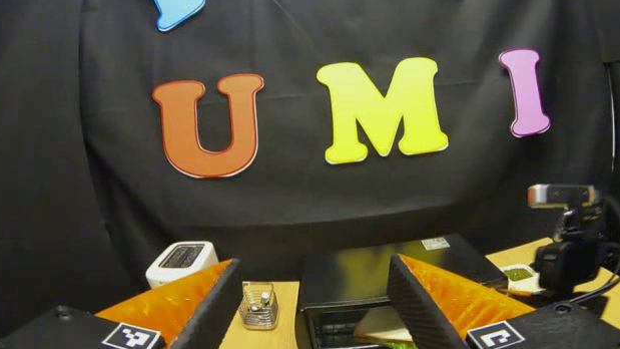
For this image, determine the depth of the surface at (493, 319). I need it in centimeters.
~8.5 centimeters

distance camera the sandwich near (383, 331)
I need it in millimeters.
~447 millimeters

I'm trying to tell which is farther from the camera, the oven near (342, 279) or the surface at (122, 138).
The surface at (122, 138)

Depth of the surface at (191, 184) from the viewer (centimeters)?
~78.1 centimeters

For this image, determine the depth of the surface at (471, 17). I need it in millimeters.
~694 millimeters

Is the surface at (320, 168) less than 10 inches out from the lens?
No

